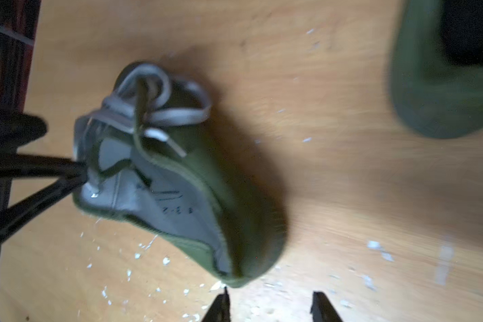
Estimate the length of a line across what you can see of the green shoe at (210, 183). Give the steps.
Physical size ≈ 17.8 cm
Edges: (82, 117), (284, 221)
Size in pixels = √((284 - 82)² + (221 - 117)²) = 227 px
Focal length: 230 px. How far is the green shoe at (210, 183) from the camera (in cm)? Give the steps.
Depth = focal length × physical size / size in pixels = 230 × 17.8 / 227 = 18.0 cm
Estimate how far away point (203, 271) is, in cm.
23.2
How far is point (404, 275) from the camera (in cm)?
15.5
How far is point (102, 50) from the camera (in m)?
0.347
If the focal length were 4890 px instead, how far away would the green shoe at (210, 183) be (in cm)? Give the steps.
Depth = focal length × physical size / size in pixels = 4890 × 17.8 / 227 = 383.4 cm
